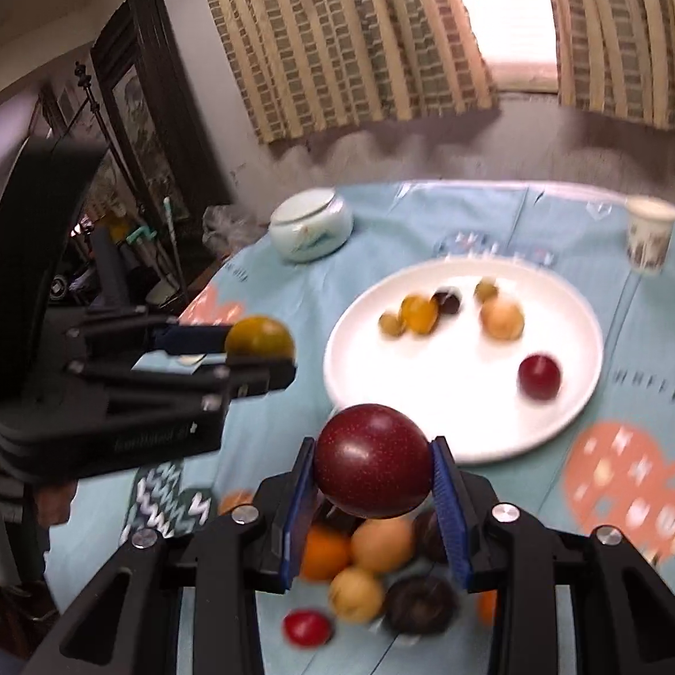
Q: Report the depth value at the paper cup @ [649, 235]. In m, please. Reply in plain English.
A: The distance from the camera to the paper cup @ [649, 235] is 0.301 meters.
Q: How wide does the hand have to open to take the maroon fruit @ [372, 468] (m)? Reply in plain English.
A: From the image, the width of the maroon fruit @ [372, 468] is estimated at 0.037 meters.
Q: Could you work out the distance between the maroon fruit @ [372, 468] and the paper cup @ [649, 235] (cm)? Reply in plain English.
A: A straight line from the maroon fruit @ [372, 468] to the paper cup @ [649, 235] would be 41.5 centimeters long.
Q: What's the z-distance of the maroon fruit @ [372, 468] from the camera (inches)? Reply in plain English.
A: The depth of the maroon fruit @ [372, 468] is 3.8 inches.
